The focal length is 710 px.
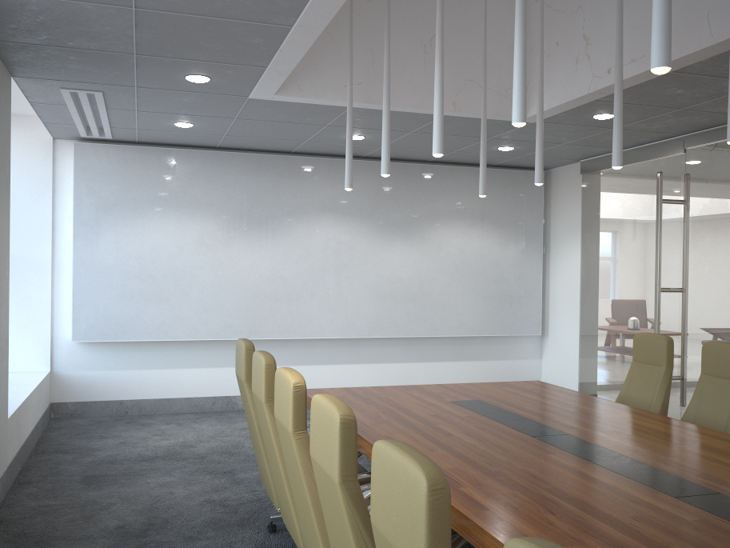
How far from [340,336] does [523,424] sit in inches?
207

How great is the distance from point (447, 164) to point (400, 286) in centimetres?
198

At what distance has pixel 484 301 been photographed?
1044 cm

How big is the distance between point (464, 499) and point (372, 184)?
7147 mm

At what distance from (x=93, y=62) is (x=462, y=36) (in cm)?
349

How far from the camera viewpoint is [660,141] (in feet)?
27.7

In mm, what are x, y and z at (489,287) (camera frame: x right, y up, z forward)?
(1840, -201, 10463)

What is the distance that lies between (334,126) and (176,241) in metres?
2.72

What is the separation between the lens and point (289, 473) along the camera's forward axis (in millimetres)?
3675

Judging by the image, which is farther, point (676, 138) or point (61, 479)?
point (676, 138)

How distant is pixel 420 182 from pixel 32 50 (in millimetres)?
5860

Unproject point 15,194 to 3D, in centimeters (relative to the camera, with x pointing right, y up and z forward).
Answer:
(-429, 97, 869)

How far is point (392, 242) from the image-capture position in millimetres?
9999

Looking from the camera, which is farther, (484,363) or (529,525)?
(484,363)

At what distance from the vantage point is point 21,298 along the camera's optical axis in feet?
28.6

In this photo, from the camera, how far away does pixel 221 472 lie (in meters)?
6.62

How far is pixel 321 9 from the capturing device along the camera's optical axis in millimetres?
4331

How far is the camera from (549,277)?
1080cm

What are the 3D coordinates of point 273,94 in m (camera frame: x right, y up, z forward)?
(-0.83, 1.63, 6.42)

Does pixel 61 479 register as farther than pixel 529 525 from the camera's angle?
Yes

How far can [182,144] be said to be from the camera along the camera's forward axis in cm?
913

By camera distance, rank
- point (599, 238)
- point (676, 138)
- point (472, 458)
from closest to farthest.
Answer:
point (472, 458)
point (676, 138)
point (599, 238)

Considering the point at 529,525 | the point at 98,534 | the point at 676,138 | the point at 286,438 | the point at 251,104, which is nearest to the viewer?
the point at 529,525
